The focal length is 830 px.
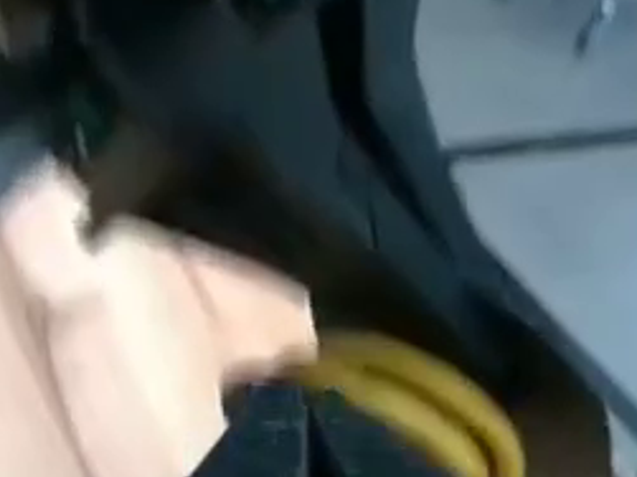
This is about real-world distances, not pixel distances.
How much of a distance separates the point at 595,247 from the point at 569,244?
69 millimetres

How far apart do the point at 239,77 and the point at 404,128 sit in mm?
36

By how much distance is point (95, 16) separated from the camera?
0.114m

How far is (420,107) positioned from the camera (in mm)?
148

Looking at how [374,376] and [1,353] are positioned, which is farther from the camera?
[1,353]

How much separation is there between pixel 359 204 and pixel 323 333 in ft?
0.099

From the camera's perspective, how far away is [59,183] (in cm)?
43.8

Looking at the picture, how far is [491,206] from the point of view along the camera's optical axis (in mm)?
1990

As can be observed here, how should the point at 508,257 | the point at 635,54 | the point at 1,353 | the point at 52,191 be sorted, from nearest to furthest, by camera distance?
1. the point at 1,353
2. the point at 52,191
3. the point at 508,257
4. the point at 635,54

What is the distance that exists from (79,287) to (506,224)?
5.436 feet

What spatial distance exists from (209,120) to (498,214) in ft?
6.270

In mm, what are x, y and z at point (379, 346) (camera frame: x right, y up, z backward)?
(10, -19, -147)

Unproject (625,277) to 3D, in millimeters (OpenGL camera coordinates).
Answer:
(672, -90, -1902)

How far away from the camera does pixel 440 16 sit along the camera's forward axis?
2.841 m

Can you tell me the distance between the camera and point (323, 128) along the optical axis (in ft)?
0.432

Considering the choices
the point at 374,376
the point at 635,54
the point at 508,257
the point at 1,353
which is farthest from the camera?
the point at 635,54

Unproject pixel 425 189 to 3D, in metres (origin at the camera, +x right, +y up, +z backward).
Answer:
(0.018, 0.008, -0.146)

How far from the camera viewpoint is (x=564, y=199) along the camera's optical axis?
6.893ft

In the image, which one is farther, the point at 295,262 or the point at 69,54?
the point at 295,262

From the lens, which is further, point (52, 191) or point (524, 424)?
point (52, 191)

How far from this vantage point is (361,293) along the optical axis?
5.75 inches

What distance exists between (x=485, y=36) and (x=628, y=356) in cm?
140.8

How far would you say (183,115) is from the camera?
116 mm
